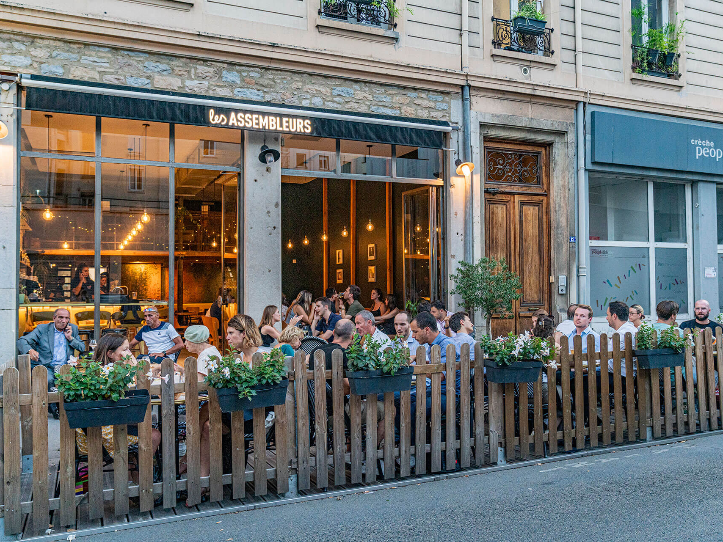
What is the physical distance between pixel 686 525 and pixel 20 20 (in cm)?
882

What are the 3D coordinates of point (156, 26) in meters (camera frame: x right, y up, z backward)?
(-2.74, 3.28, -8.61)

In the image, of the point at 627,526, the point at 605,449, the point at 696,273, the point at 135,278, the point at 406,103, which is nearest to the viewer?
the point at 627,526

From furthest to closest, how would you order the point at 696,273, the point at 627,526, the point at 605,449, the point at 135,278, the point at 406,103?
the point at 696,273, the point at 406,103, the point at 135,278, the point at 605,449, the point at 627,526

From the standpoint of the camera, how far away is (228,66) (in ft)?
30.0

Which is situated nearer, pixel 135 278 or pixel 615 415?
pixel 615 415

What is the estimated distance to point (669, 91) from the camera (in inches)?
483

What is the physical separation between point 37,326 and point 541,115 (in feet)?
28.4

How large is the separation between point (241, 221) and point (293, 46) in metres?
2.67

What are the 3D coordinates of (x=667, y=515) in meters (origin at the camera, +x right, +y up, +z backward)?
(2.22, -1.77, -4.59)

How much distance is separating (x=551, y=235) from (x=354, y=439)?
7.30 metres

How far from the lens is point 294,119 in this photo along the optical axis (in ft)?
30.2

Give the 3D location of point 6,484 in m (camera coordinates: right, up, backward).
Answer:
(-2.38, -1.43, -4.34)

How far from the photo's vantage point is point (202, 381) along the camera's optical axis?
16.4ft

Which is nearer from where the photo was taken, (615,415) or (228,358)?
(228,358)

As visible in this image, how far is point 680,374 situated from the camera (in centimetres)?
692

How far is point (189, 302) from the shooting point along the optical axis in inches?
370

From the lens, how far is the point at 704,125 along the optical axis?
12565 mm

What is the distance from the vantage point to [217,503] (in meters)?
4.97

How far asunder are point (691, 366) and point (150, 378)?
5.65m

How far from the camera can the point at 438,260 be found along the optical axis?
423 inches

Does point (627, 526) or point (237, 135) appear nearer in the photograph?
point (627, 526)

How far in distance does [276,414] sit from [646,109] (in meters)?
10.1
